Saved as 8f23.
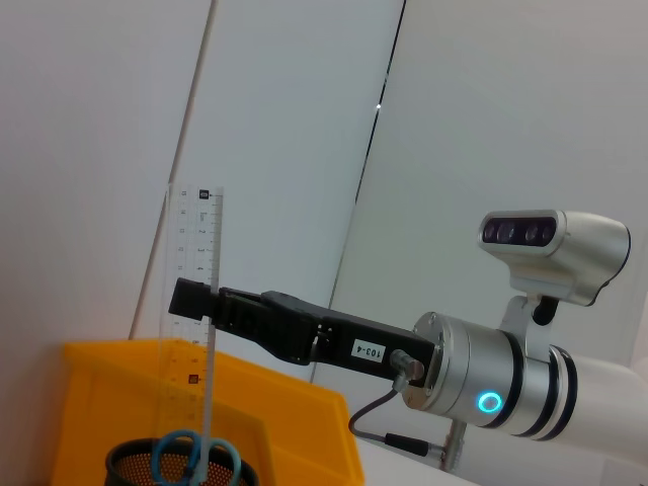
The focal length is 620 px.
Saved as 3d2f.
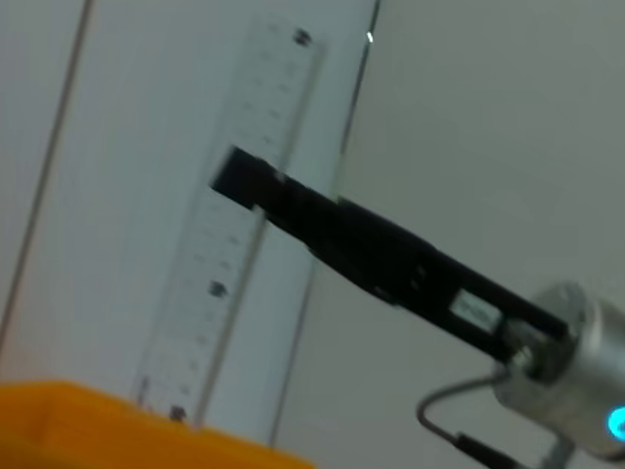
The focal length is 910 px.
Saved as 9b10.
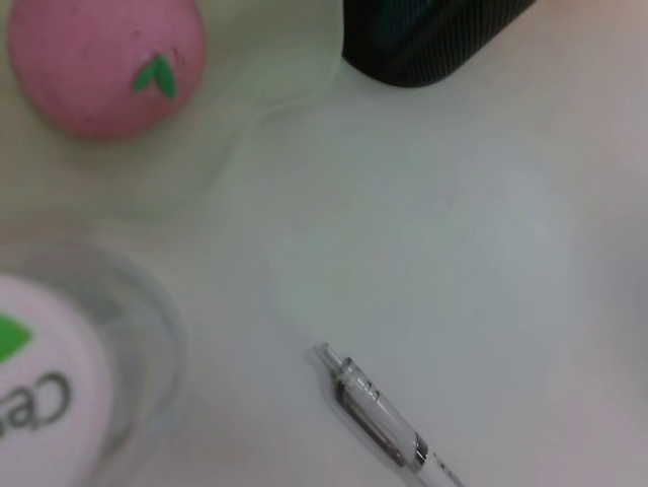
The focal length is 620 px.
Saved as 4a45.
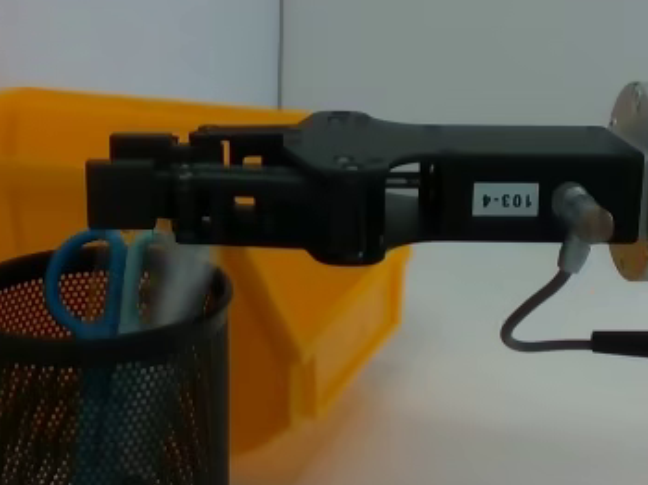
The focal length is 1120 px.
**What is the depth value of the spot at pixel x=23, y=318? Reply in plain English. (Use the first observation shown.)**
The camera sees the spot at pixel x=23, y=318 at a depth of 45.1 centimetres.

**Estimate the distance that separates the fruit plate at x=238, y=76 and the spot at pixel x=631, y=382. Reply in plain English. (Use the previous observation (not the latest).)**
Taking depth into account, the fruit plate at x=238, y=76 and the spot at pixel x=631, y=382 are 23.2 centimetres apart.

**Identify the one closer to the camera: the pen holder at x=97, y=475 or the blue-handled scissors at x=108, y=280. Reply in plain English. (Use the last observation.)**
Depth-wise, of the pen holder at x=97, y=475 and the blue-handled scissors at x=108, y=280, the nearer is the pen holder.

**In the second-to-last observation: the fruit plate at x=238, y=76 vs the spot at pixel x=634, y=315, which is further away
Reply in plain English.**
Given the fruit plate at x=238, y=76 and the spot at pixel x=634, y=315, the farther one from the lens is the spot at pixel x=634, y=315.

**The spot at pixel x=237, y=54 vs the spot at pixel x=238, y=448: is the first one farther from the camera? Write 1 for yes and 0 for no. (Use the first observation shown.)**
1

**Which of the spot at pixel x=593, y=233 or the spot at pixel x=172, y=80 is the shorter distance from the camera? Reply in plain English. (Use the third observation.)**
Between the spot at pixel x=593, y=233 and the spot at pixel x=172, y=80, the lens is nearest to the spot at pixel x=172, y=80.

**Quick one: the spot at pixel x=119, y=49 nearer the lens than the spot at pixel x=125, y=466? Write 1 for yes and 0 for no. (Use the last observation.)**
0

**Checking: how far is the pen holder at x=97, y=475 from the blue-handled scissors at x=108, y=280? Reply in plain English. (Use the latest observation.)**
Measured in 3D, the distance from the pen holder at x=97, y=475 to the blue-handled scissors at x=108, y=280 is 7.2 centimetres.

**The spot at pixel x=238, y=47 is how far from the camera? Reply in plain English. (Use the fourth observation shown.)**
The estimated depth of the spot at pixel x=238, y=47 from the camera is 83.0 centimetres.

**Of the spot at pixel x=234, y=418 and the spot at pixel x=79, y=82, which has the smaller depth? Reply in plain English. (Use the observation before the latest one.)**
Of the spot at pixel x=234, y=418 and the spot at pixel x=79, y=82, nearest the camera position is the spot at pixel x=79, y=82.

